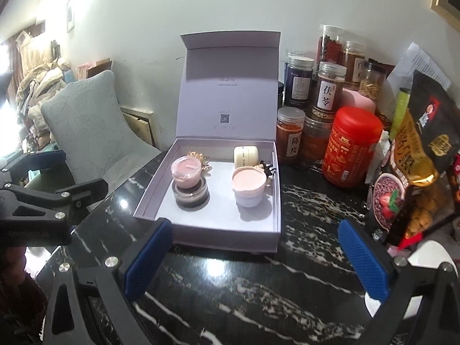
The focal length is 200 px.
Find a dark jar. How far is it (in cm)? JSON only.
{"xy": [192, 197], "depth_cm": 32.9}
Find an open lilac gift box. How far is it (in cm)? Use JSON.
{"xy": [212, 234], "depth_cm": 25.9}
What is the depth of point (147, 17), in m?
0.581
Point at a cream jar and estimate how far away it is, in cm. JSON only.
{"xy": [246, 156], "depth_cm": 38.8}
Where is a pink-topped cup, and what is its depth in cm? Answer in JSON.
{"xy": [250, 181], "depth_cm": 32.3}
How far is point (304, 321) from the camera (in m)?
0.194
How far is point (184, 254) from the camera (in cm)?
27.1
